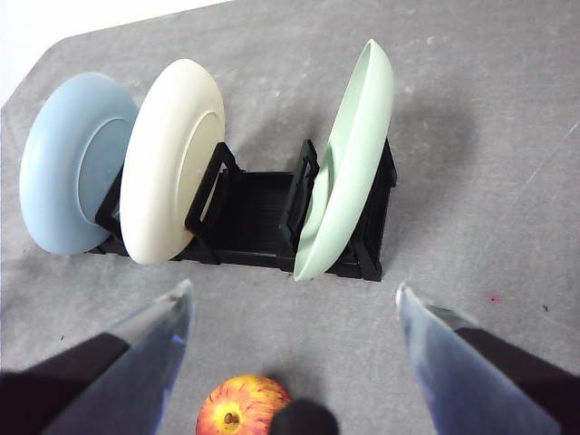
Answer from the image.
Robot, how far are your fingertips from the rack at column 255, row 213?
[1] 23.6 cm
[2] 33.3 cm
2

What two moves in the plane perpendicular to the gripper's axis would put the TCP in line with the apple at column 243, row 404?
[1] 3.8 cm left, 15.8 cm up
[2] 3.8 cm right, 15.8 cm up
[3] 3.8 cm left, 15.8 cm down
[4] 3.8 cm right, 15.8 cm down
3

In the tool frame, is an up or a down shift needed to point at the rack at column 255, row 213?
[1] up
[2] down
2

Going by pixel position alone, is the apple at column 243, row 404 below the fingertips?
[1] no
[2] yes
2

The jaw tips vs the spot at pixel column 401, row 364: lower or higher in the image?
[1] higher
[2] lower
1

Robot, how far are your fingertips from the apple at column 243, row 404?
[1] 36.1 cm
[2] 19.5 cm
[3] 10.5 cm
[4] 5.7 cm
2

